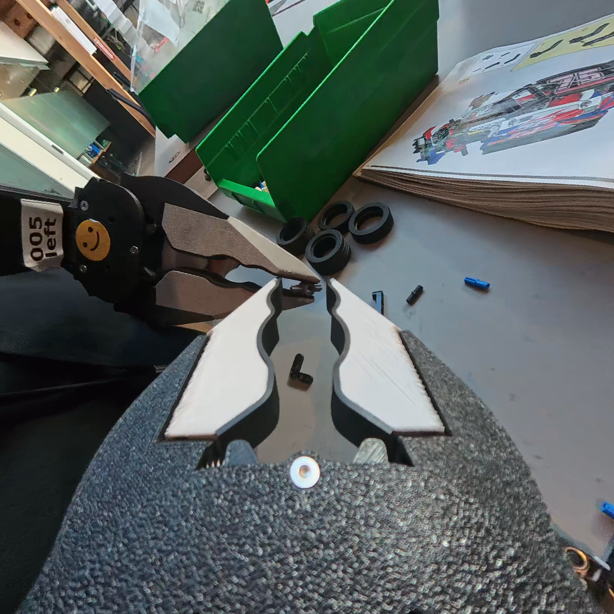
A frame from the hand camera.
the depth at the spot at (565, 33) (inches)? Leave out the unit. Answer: 9.2
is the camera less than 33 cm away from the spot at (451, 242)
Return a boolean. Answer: True
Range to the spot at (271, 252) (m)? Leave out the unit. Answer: 0.151
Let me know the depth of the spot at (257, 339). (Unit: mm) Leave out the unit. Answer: 91
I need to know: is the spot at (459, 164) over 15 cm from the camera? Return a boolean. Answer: True
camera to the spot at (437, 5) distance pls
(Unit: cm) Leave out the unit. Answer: 28.1
